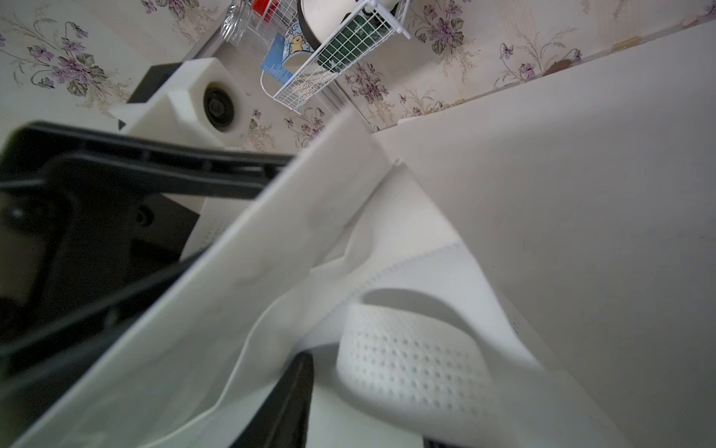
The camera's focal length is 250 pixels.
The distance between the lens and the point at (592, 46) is 0.350 m.
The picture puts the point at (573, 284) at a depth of 0.225 m.
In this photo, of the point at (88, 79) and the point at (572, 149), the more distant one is the point at (88, 79).
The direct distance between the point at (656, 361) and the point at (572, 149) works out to 0.208 m.
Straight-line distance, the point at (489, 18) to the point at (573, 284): 0.382 m.
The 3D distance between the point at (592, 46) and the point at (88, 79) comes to 0.793 m.
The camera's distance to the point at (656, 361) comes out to 0.173 m.
